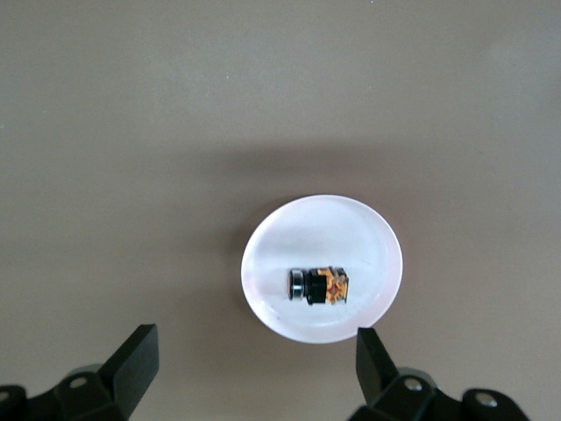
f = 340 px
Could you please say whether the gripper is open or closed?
It is open
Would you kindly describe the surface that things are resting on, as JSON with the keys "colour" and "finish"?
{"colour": "greyish beige", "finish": "smooth"}
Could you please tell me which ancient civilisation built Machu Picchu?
Machu Picchu was built by the Inca.
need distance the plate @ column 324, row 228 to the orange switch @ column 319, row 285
6.5 centimetres
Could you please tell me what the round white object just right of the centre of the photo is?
A plate
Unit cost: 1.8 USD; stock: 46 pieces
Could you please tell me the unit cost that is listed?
1.8 USD
